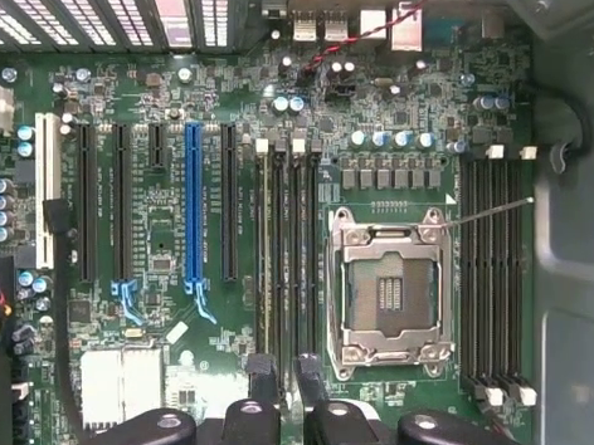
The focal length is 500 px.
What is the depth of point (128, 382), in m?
0.278
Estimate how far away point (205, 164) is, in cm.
29.0
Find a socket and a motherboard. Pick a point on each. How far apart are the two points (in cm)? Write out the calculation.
Socket: pixel (390, 289), depth ≈ 29.4 cm
Motherboard: pixel (170, 213), depth ≈ 28.9 cm
Offset across the image ≈ 13.8 cm
Depth offset = 29.4 - 28.9 = 0.5 cm
Distance = √(offset across the image² + depth offset²) = √(13.8² + 0.5²) = 13.8 cm
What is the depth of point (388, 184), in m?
0.291
